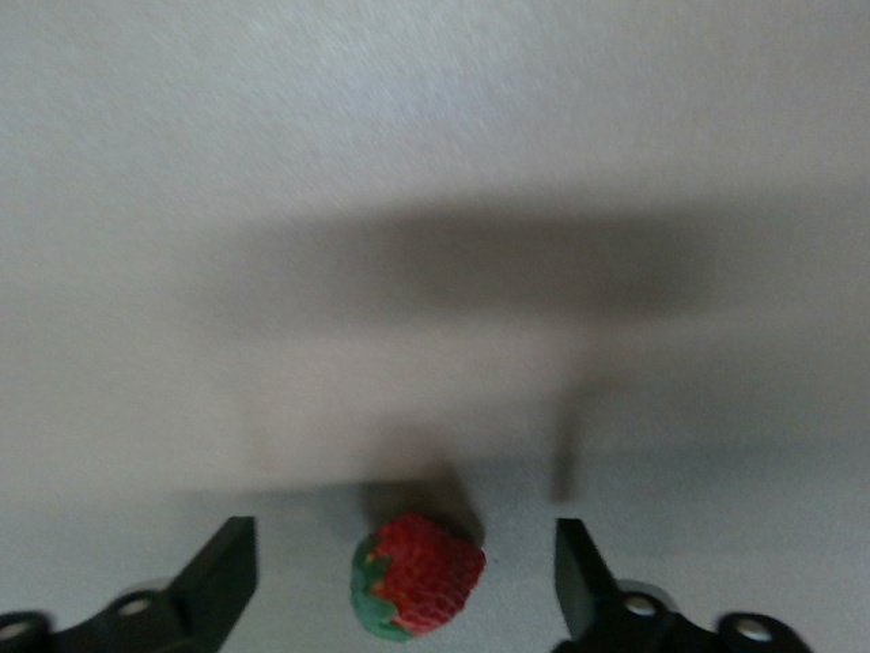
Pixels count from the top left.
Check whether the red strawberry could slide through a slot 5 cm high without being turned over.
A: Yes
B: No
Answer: A
